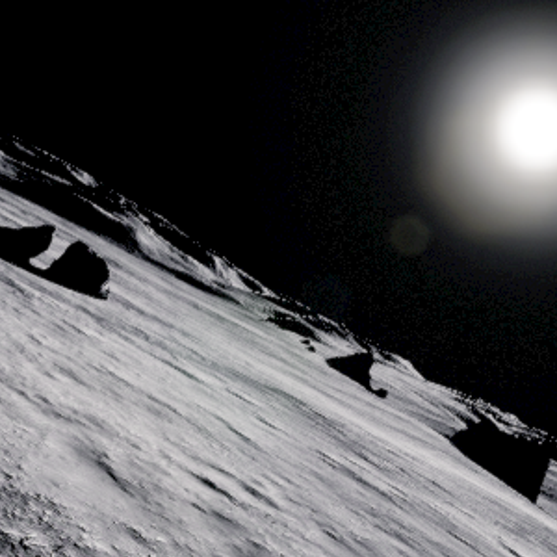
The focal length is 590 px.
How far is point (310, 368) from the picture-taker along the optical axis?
7384 cm

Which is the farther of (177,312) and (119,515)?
(177,312)

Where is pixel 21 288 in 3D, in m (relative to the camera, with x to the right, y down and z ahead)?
(-7.54, 0.35, 19.52)

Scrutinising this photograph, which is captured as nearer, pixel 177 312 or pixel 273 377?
pixel 273 377

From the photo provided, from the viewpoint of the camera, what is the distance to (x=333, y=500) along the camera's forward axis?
12.0 meters

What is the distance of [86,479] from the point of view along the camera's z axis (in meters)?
7.23

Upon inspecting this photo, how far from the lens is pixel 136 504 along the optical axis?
23.7ft

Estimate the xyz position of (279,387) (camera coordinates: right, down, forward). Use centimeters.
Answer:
(30, 572, 3133)

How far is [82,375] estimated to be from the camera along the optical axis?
11922 millimetres

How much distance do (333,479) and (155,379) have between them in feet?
16.3

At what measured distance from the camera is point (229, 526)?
25.9 ft

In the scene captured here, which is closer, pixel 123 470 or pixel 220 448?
pixel 123 470

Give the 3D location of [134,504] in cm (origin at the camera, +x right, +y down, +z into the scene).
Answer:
(-157, 259, 721)

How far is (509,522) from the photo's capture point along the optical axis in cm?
2276

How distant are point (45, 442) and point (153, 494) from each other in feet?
4.67

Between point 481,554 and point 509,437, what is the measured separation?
210 ft

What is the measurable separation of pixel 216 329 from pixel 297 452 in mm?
46726

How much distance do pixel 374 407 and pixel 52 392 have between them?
5460 centimetres

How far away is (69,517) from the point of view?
6.24 meters

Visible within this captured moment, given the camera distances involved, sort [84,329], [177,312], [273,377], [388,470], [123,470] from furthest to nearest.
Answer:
[177,312]
[273,377]
[388,470]
[84,329]
[123,470]

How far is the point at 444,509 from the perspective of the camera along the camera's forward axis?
57.1ft

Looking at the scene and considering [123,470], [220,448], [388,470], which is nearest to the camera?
[123,470]

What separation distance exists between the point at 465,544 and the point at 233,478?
7494 millimetres
